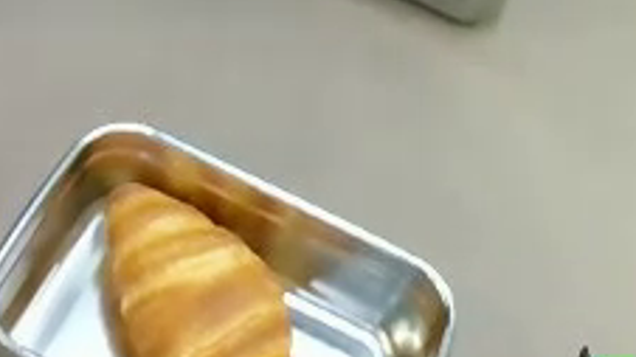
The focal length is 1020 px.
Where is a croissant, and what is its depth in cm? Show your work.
Location: (201, 321)
Edge pixels: (119, 344), (284, 311)
Size in pixels = sqrt((284 - 119)^2 + (344 - 311)^2) = 168 px
Real size ≈ 7.3 cm
Depth = focal length * real size / size in pixels = 1020 * 7.3 / 168 = 44.3 cm
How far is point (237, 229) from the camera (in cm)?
47.6
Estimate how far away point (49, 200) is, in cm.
43.5
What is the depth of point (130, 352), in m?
0.43
